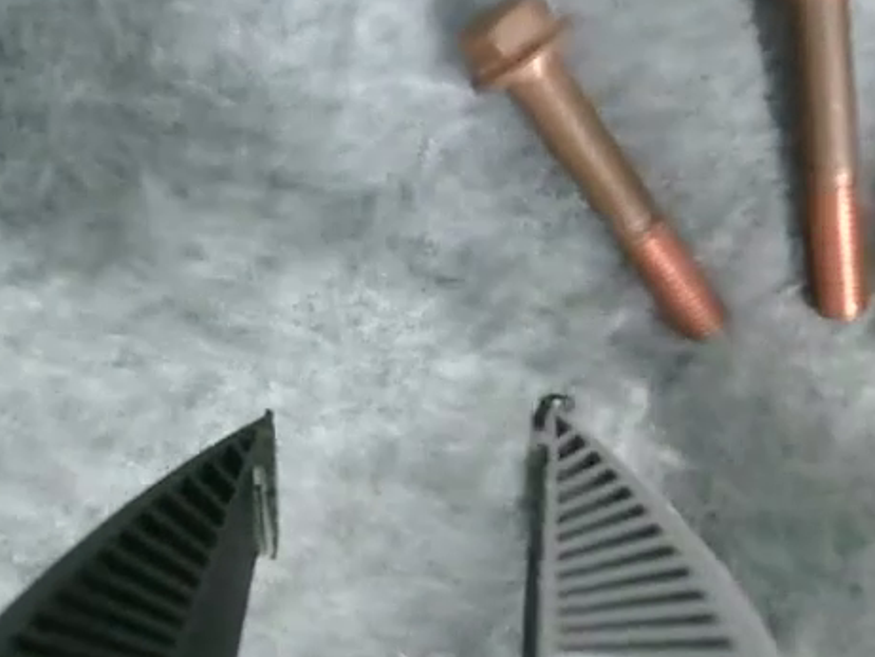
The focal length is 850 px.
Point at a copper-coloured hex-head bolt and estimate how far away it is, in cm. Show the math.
Location: (513, 46)
Edges: (494, 8), (668, 319)
Apparent size = √((668 − 494)² + (319 − 8)²) = 356 px
Actual size ≈ 7.2 cm
Depth = focal length × actual size / apparent size = 850 × 7.2 / 356 = 17.2 cm
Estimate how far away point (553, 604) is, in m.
0.086
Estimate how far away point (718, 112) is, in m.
0.174
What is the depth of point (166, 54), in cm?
16.3
